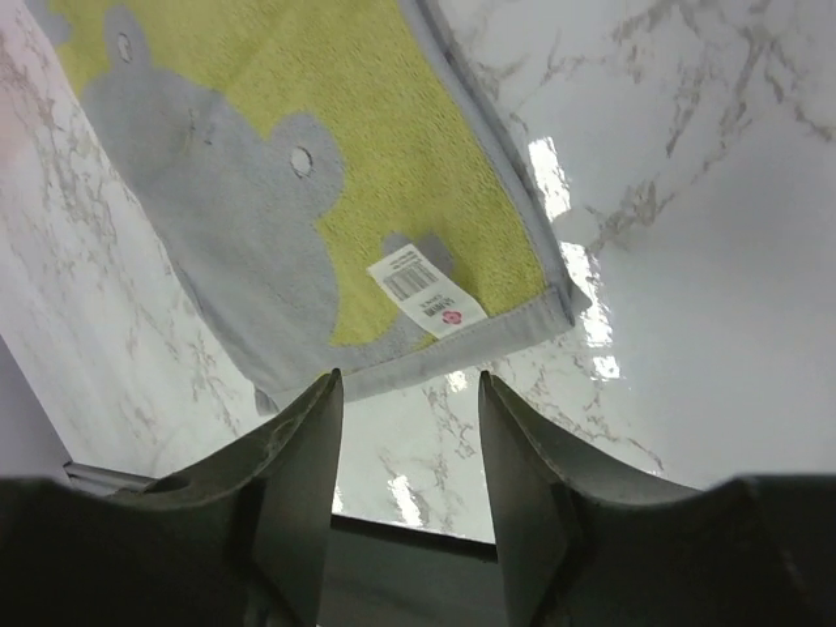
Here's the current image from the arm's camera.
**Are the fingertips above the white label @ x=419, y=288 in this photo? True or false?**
false

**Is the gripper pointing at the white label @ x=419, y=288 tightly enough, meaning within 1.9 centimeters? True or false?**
false

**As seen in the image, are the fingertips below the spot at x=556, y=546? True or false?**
false

